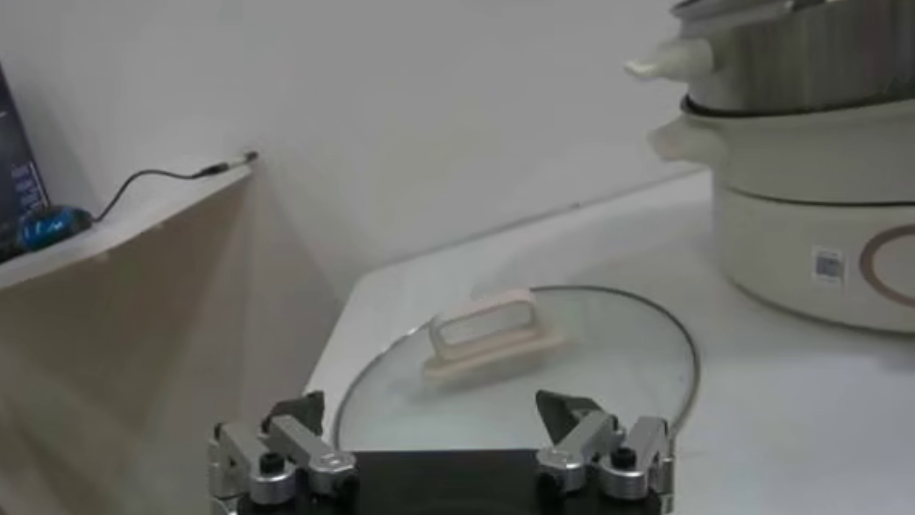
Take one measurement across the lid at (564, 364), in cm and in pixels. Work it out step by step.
Physical size ~ 28.6 cm
Opposite edges: (354, 382), (696, 354)
Size in pixels = sqrt((696 - 354)**2 + (382 - 354)**2) = 343 px
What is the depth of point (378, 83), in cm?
70.5
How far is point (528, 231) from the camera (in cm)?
69.9
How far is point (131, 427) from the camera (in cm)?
99.5
